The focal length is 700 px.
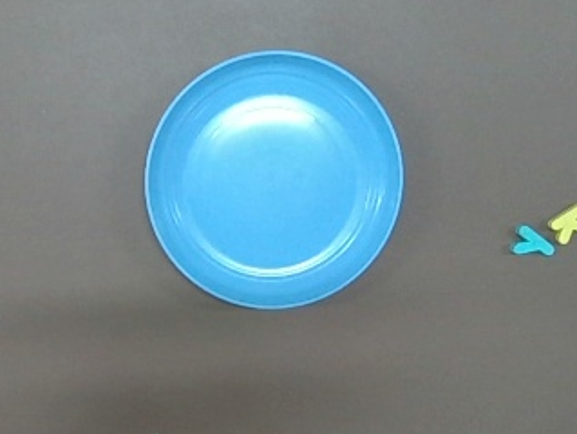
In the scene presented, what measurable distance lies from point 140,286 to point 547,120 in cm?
34.9

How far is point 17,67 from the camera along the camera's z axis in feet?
1.756

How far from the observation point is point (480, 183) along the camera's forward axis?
59.3 centimetres

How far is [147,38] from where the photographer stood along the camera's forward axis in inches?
21.53

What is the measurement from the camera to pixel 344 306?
23.16 inches

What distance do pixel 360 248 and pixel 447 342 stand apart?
0.116 metres

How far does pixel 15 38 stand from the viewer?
1.748 ft

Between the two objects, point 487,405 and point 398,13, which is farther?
point 487,405

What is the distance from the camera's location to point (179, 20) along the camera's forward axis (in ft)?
1.801

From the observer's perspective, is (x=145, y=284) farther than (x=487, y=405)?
No

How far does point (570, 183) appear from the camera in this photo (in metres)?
0.603

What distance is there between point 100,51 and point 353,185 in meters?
0.224

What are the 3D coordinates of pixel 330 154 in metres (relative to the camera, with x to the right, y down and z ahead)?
(0.030, -0.048, 0.567)

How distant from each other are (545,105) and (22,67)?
41.1cm

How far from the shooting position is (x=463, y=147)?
1.929 ft

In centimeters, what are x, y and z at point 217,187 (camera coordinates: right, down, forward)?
(-5.7, -2.3, 55.8)

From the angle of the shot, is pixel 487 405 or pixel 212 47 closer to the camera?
pixel 212 47

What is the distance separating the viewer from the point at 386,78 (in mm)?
575

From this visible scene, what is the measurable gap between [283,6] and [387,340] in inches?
11.08

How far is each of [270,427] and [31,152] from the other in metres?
0.303

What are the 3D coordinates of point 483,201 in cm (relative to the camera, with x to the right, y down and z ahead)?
(15.4, -1.1, 59.4)
